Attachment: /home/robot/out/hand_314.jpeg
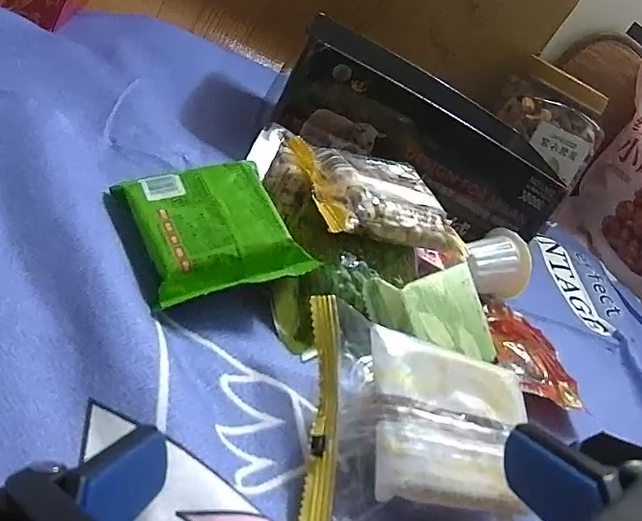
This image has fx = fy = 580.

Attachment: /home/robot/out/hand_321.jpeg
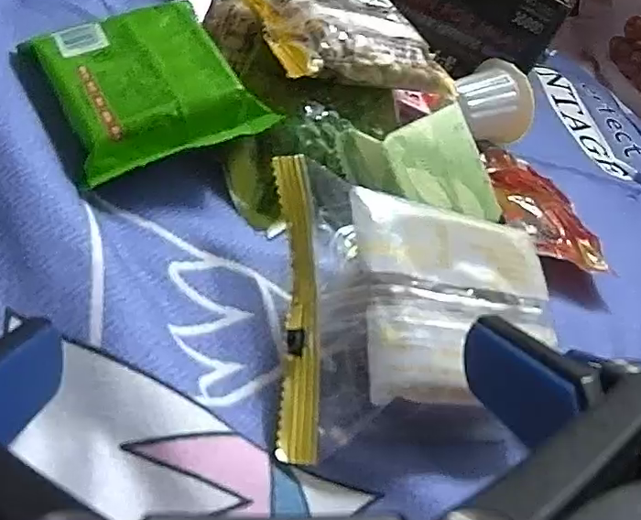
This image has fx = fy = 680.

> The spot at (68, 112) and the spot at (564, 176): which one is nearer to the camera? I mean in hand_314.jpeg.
The spot at (68, 112) is nearer the lens.
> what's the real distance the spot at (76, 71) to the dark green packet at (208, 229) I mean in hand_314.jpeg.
Estimated: 16.1 centimeters.
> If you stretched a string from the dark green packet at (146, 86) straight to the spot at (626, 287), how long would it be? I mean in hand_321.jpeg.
Around 25.9 centimeters, point to point.
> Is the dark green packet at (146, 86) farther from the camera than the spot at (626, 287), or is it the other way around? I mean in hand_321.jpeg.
I'd go with the spot at (626, 287).
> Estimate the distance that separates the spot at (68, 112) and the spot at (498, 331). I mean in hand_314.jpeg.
Around 26.2 centimeters, point to point.
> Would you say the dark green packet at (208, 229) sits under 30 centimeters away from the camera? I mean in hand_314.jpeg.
yes
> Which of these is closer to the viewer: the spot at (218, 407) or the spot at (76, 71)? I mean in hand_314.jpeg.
The spot at (218, 407) is closer to the camera.
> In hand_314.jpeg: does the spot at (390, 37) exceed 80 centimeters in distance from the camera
no
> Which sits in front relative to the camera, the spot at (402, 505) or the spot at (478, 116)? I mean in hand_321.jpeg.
That's the spot at (402, 505).
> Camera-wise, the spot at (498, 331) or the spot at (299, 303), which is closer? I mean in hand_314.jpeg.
Going with the spot at (299, 303).
